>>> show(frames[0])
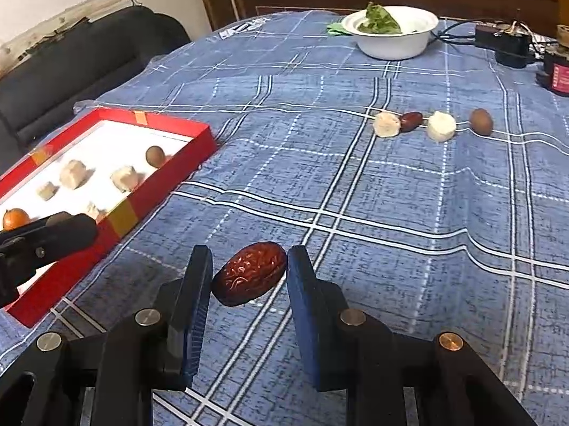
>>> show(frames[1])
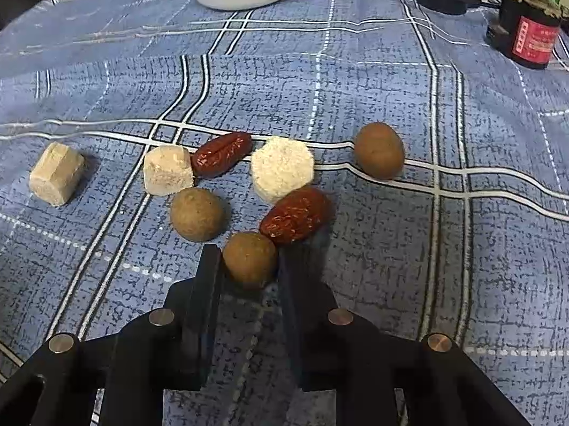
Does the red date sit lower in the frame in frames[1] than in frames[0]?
no

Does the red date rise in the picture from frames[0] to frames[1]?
yes

